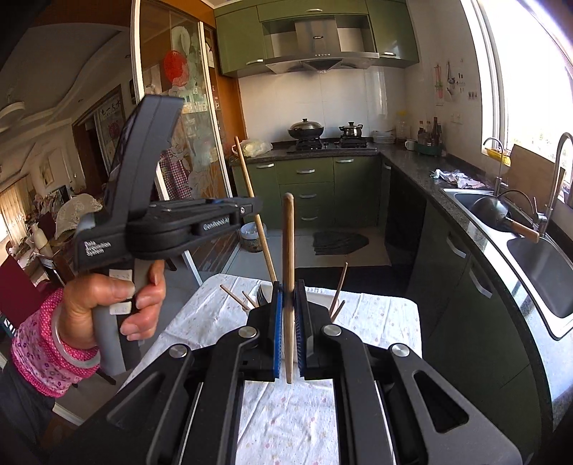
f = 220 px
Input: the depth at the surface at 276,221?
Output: Roughly 81.1 inches
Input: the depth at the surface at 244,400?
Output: Roughly 12.5 inches
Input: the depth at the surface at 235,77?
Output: Roughly 68.7 inches
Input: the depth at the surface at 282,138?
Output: Roughly 83.7 inches
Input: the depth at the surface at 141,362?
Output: Roughly 15.0 inches
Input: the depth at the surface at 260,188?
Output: Roughly 74.4 inches
